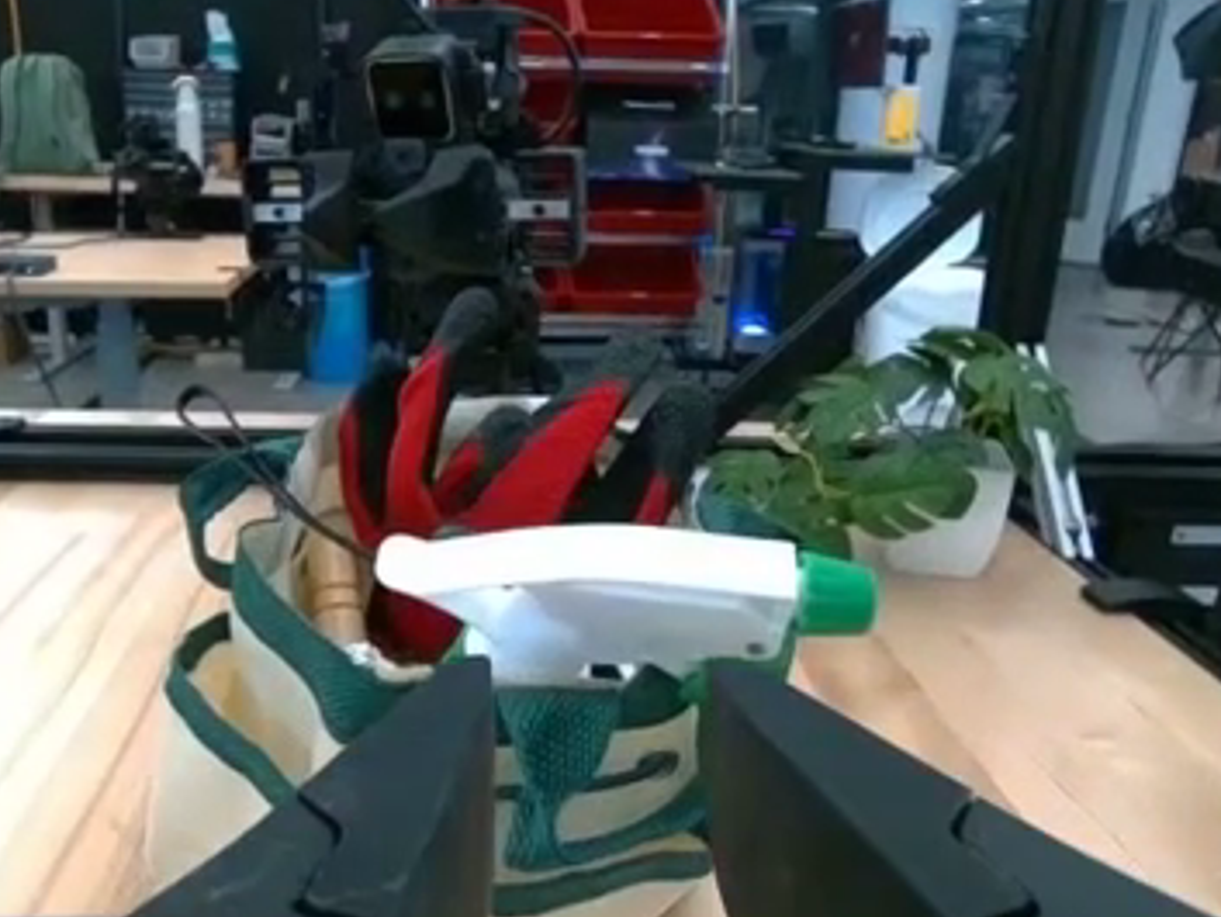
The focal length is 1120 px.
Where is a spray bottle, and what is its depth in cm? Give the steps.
Pixel: (593, 593)
Endpoints: (439, 612), (878, 589)
Size in pixels = √((878 - 439)² + (612 - 589)²) = 440 px
Real size ≈ 8.2 cm
Depth = focal length · real size / size in pixels = 1120 · 8.2 / 440 = 20.9 cm
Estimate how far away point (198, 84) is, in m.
4.20
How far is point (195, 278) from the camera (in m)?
2.03
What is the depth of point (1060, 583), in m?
0.63
